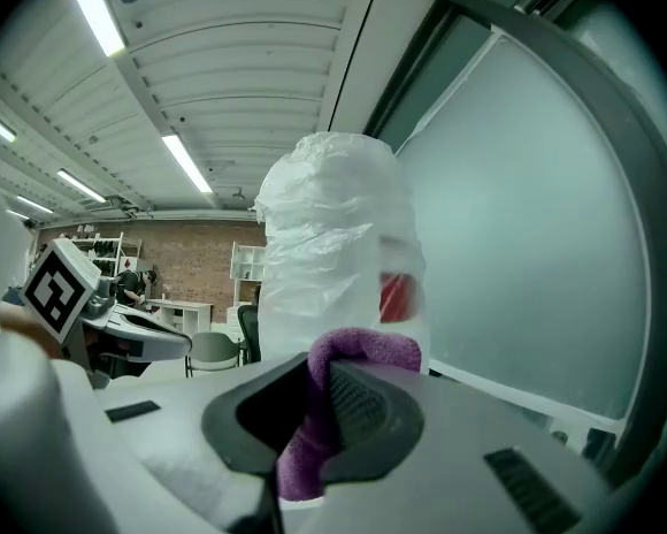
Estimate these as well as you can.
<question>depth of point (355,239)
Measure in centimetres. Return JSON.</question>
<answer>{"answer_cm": 17.5}</answer>
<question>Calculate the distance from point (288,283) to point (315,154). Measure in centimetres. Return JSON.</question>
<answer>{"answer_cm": 15.6}</answer>
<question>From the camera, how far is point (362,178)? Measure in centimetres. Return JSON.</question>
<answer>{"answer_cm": 18.8}</answer>
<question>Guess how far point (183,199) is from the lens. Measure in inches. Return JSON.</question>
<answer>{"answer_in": 100.1}</answer>
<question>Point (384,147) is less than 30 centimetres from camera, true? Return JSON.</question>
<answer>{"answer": true}</answer>
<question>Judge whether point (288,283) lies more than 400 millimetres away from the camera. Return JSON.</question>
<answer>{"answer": false}</answer>
